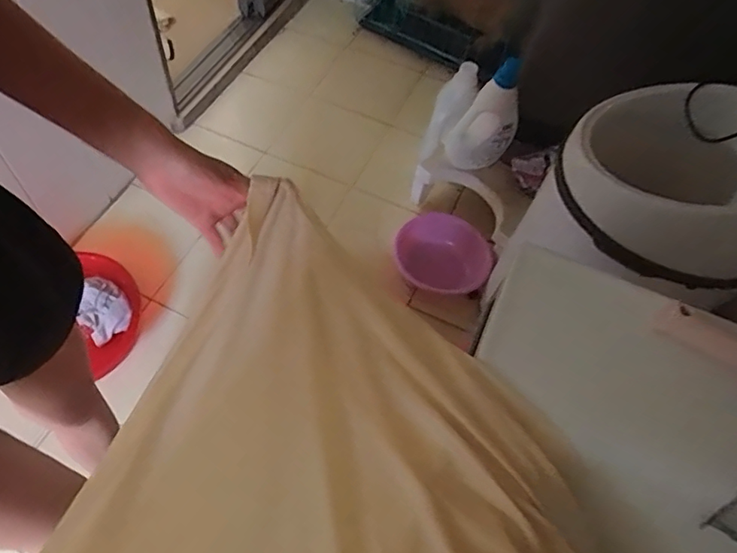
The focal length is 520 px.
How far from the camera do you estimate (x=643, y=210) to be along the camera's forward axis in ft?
2.889

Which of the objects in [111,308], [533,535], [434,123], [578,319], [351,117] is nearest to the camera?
[533,535]

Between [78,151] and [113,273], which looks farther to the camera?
[78,151]

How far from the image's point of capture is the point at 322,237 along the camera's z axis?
432 millimetres

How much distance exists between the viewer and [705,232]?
86.3cm

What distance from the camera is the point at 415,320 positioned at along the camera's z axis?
0.409m

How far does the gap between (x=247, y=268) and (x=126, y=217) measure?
1132mm

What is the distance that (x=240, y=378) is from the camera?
399mm

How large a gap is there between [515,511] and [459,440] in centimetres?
5.4

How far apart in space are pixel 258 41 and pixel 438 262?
3.626 ft

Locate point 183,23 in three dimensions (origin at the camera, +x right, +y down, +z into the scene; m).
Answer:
(-0.687, -0.936, 1.862)

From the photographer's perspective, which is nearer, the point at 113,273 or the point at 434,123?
the point at 113,273

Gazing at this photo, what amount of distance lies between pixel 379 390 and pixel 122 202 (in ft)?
4.191

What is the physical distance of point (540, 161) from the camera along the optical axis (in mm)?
1442

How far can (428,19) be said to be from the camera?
1.768 meters

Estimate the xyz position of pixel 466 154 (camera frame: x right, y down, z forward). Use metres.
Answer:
(0.264, -0.337, 1.485)

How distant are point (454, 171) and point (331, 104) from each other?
566 mm

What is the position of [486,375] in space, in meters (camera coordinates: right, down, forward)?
(0.086, 0.073, 0.396)

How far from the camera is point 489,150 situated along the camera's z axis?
1.420 m

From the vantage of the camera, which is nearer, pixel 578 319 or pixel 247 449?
pixel 247 449

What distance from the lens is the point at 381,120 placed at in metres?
1.726

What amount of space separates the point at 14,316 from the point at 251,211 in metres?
0.252

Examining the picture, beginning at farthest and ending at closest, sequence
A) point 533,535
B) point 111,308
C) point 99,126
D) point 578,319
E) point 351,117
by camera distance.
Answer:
point 351,117, point 111,308, point 578,319, point 99,126, point 533,535
